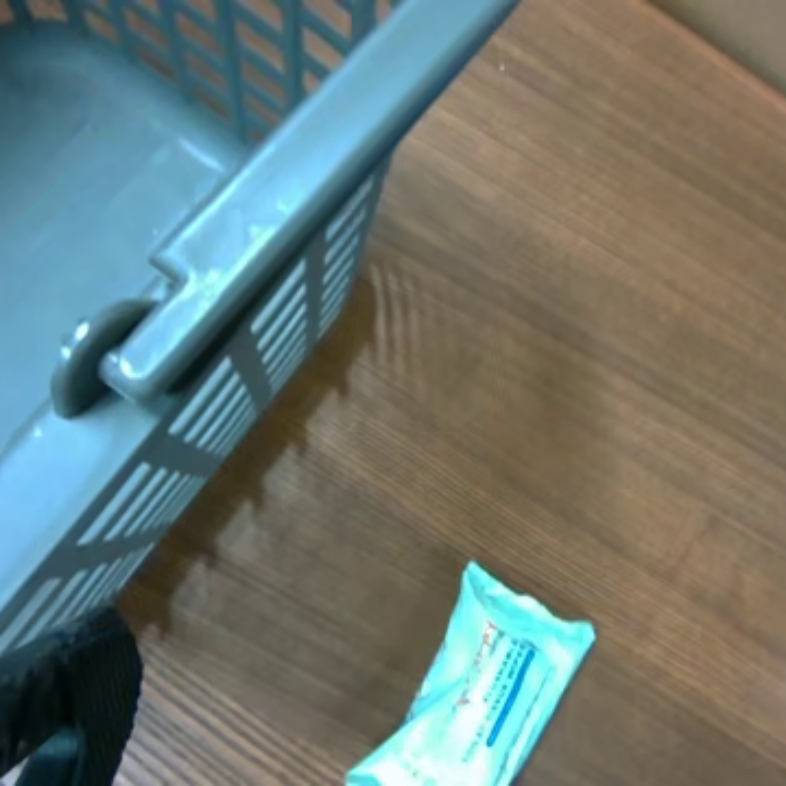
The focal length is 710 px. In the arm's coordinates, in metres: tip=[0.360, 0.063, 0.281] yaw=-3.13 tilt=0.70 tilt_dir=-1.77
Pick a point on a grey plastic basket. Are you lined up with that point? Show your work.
Grey plastic basket: pixel (27, 160)
Where the gripper would land if it went straight down: (390, 581)
Offset right in the picture ≈ -0.195 m
Offset up in the picture ≈ 0.208 m
Picture right, in the arm's axes = (cos(yaw), sin(yaw)) = (cos(-3.13), sin(-3.13)) = (-1.000, -0.012)
Picture up, in the arm's axes = (-sin(yaw), cos(yaw)) = (0.012, -1.000)
Move = offset right × picture right + offset up × picture up = -0.195 × (-1.000, -0.012) + 0.208 × (0.012, -1.000) = (0.197, -0.206) m
New position = tip + move = (0.360, 0.063) + (0.197, -0.206) = (0.557, -0.143) m
Length of the move = √(0.197² + (-0.206)²) = 0.285 m
Lined up (within 0.02 m)? 0.285 ≥ 0.02, so no
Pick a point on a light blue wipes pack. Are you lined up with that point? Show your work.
Light blue wipes pack: pixel (514, 651)
Where the gripper would land if it went straight down: (390, 581)
Offset right in the picture ≈ 0.063 m
Offset up in the picture ≈ -0.034 m
Picture right, in the arm's axes = (cos(yaw), sin(yaw)) = (cos(-3.13), sin(-3.13)) = (-1.000, -0.012)
Picture up, in the arm's axes = (-sin(yaw), cos(yaw)) = (0.012, -1.000)
Move = offset right × picture right + offset up × picture up = 0.063 × (-1.000, -0.012) + (-0.034) × (0.012, -1.000) = (-0.063, 0.033) m
New position = tip + move = (0.360, 0.063) + (-0.063, 0.033) = (0.297, 0.096) m
Length of the move = √((-0.063)² + 0.033²) = 0.071 m
Lined up (within 0.02 m)? 0.071 ≥ 0.02, so no
